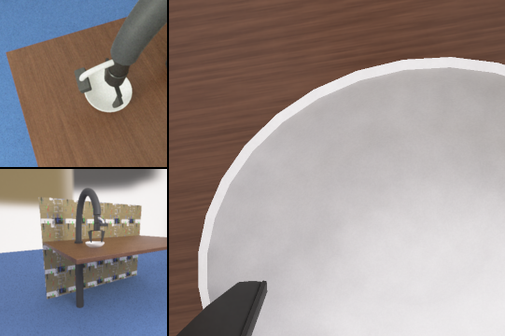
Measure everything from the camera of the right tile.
[request] Tell which is farther away: pixel (x=375, y=255) or pixel (x=502, y=45).
[reply] Pixel (x=375, y=255)
[request] If I'm looking through this camera, how far away is the bowl located at (x=434, y=208)? A rough figure will do. Say it as you would aloud.
[reply] Seven inches
[request] what depth is pixel (x=255, y=92) at
A rough figure will do. Say it as you would aloud.
[reply] Seven inches
[request] How far back from the lens is pixel (x=191, y=9)? A rough figure will do. Say it as you would aloud.
[reply] Seven inches
